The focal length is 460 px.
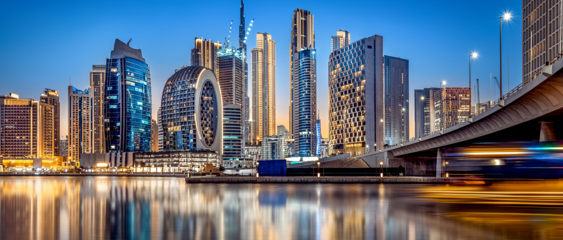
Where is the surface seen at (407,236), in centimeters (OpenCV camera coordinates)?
(609, 561, 2202)

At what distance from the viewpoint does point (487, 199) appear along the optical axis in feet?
132

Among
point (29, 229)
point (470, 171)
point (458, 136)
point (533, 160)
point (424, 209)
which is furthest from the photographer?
point (458, 136)

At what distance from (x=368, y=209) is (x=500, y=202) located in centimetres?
1146

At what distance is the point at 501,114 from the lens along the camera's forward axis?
55.1m

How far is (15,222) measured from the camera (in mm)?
29766

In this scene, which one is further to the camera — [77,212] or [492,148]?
[492,148]

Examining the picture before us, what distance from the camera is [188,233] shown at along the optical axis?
23.4 meters

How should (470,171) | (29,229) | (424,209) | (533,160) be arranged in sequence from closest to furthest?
(29,229), (424,209), (533,160), (470,171)

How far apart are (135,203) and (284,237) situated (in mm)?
27048

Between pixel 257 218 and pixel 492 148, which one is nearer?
pixel 257 218

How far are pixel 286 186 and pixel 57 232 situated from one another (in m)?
52.0

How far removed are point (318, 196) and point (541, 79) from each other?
2406cm

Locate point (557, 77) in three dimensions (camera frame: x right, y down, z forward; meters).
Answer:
(21.97, -3.38, 36.31)

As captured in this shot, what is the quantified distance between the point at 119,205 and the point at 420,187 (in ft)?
141

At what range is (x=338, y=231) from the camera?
2391 cm

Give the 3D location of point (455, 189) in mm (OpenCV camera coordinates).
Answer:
(20887, 8337, 54781)

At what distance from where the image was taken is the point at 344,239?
2144 cm

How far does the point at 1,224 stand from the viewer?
28656 millimetres

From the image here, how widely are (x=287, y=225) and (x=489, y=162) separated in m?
31.7

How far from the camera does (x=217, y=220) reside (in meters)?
29.2

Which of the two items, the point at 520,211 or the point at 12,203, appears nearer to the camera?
the point at 520,211

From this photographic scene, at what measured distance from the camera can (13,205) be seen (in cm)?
4366
